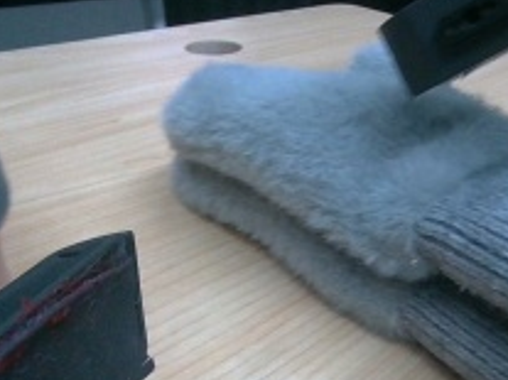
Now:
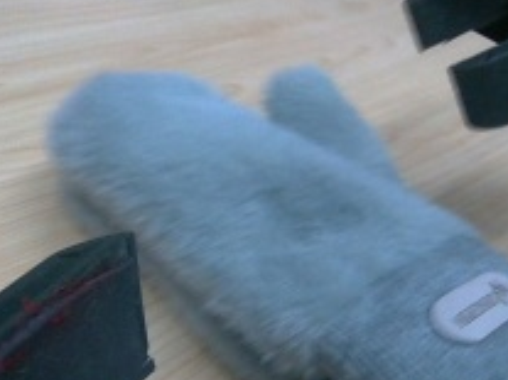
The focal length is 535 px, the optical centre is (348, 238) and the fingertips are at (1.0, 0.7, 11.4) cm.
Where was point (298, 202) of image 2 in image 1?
[390, 122]
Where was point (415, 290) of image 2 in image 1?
out of view
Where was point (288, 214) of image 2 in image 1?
[382, 134]
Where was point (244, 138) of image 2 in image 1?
[334, 78]
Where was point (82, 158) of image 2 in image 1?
[195, 118]
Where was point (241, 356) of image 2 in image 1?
[347, 278]
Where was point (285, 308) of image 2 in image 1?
[386, 206]
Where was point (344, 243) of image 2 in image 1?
[438, 148]
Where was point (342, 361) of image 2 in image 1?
[446, 233]
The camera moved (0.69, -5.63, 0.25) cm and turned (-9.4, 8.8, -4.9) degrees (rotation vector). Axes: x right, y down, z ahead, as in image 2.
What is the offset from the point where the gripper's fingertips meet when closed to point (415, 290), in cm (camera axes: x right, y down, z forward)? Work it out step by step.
Same point in image 1: out of view, so can't triangulate
Depth by eye: about 16.4 cm
Right of the camera = (x - centre x) * depth / focal length = (415 - 348) * 16.4 / 535 = 2.1 cm
Down from the camera = (y - centre y) * depth / focal length = (290 - 238) * 16.4 / 535 = 1.6 cm
Offset = (right, down, depth) - fingertips = (2.1, 1.6, 16.4) - (1.0, 0.7, 11.4) = (1.1, 0.9, 5.0) cm
Is that point where the fingertips would close? no
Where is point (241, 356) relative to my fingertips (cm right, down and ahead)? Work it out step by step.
Same point in image 1: (347, 278)
Lens distortion: small
Without the rotation = (347, 278) rotated by (9.4, -8.8, 4.9) degrees = (264, 186)
Shift in y = 186 - 356 = -170 px
Pixels from centre = 186 - 238 = -52 px
Depth = (focal length * move down - pixels from centre * move ahead) / shift = (535 * (-5.63) - (-52) * 0.25) / (-170) = (-3012.05 - (-13)) / (-170) = -2999.05 / (-170) = 17.6 cm
Right of the camera = (x - centre x) * depth / focal length = (241 - 348) * 17.6 / 535 = -3.5 cm
Down from the camera = (y - centre y) * depth / focal length = (356 - 238) * 17.6 / 535 = 3.9 cm
Offset = (right, down, depth) - fingertips = (-3.5, 3.9, 17.6) - (1.0, 0.7, 11.4) = (-4.5, 3.2, 6.2) cm
Is that point where the fingertips would close? no
